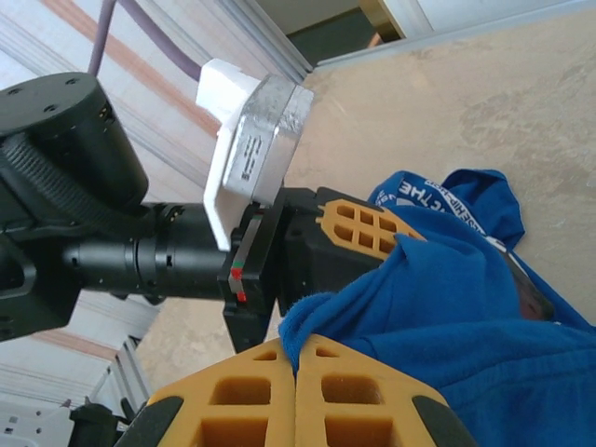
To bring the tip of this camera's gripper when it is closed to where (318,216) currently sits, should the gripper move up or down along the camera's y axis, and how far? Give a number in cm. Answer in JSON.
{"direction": "up", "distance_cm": 3.6}

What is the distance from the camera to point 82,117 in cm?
15.1

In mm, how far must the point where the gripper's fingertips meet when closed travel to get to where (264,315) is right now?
73

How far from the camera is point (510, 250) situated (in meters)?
0.327

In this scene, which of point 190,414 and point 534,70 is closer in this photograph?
point 190,414

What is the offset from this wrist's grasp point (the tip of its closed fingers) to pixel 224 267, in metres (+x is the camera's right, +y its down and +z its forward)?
(-0.033, -0.013, 0.071)

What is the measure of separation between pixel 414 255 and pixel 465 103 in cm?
38.9

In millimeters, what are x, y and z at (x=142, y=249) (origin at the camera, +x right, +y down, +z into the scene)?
(-81, 15, 194)

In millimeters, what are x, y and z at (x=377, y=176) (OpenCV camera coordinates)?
(113, -62, 507)

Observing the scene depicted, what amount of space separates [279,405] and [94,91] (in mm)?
156

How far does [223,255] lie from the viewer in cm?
18.5

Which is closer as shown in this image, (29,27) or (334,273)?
(334,273)

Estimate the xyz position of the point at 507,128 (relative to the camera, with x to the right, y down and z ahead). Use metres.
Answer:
(0.235, -0.102, 0.403)

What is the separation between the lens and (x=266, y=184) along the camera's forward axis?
14.9 centimetres

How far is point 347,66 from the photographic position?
732 millimetres

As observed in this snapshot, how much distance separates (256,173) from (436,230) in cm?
11.6

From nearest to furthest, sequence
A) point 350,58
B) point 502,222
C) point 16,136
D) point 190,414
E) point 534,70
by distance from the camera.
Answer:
point 190,414 < point 16,136 < point 502,222 < point 534,70 < point 350,58

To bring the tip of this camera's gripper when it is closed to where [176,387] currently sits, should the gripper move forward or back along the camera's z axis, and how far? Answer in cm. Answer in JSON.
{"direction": "back", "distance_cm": 2.7}

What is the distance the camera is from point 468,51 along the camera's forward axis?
51.1 cm

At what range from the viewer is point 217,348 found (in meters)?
0.554

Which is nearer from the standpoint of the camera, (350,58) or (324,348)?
(324,348)

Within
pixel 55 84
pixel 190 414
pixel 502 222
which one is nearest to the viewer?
pixel 190 414

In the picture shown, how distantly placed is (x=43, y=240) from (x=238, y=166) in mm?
125

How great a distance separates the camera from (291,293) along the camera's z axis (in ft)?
0.625

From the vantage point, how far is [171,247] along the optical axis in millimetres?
192

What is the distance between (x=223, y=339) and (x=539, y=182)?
0.457 metres

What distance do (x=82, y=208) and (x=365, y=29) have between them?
2.814 m
